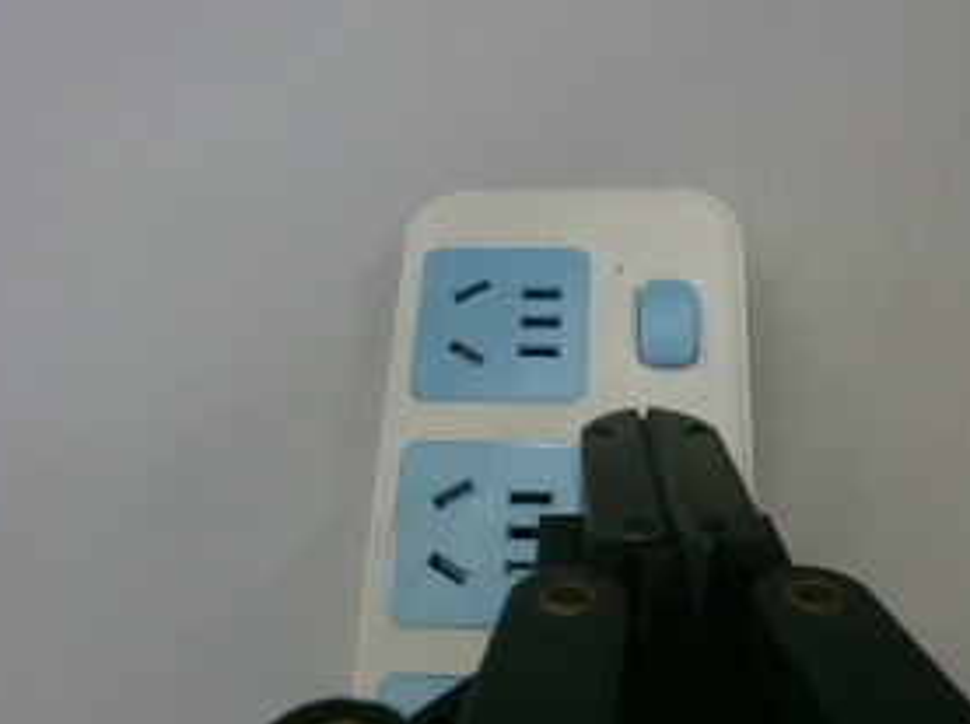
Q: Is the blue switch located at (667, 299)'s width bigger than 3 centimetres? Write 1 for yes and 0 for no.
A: 0
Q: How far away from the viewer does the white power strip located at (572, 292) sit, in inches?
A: 6
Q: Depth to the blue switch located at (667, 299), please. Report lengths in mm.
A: 155
